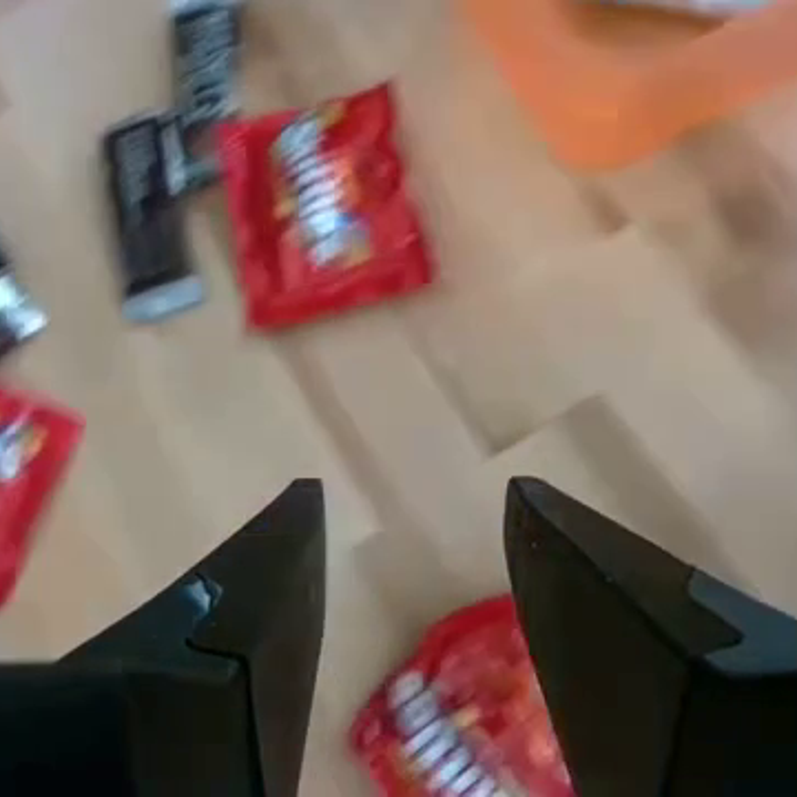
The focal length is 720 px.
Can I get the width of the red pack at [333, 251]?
6 centimeters
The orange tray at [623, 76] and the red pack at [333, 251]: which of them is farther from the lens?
the red pack
